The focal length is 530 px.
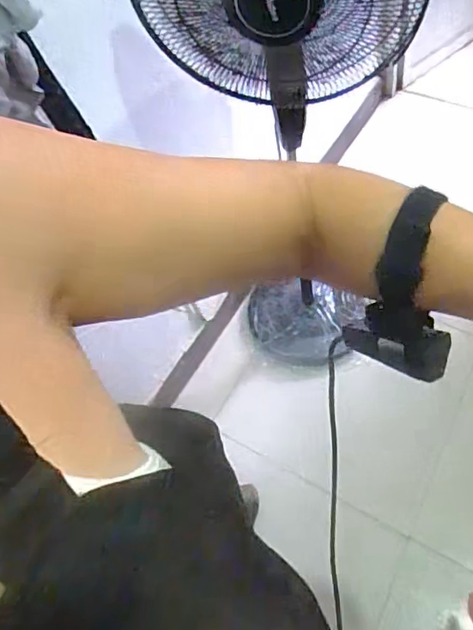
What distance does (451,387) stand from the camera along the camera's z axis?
1.55 meters

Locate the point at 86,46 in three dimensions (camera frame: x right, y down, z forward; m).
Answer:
(-0.286, -0.519, 1.009)

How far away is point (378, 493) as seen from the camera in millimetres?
1566

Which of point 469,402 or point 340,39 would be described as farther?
point 469,402

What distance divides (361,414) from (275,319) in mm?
392

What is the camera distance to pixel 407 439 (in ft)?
5.18

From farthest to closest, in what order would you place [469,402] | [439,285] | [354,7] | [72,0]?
[469,402], [72,0], [354,7], [439,285]

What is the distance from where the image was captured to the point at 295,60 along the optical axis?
2.536ft

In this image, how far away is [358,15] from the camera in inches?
27.57

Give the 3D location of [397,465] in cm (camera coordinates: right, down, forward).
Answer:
(48.0, 43.5, 157.2)

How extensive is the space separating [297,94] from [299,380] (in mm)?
918

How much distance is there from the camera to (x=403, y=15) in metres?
0.70

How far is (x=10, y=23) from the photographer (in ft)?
2.07

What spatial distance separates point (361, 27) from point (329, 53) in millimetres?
61

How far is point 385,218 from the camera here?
31.8 centimetres

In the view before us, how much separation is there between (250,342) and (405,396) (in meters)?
0.51

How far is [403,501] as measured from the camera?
1528 mm

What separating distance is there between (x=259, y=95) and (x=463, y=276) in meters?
0.68

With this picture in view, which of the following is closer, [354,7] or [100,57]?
[354,7]

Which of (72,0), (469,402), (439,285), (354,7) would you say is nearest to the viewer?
(439,285)

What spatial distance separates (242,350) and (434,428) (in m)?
0.61

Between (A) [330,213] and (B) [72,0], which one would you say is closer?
(A) [330,213]

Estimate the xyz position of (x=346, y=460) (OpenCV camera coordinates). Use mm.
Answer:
(341, 432, 1639)
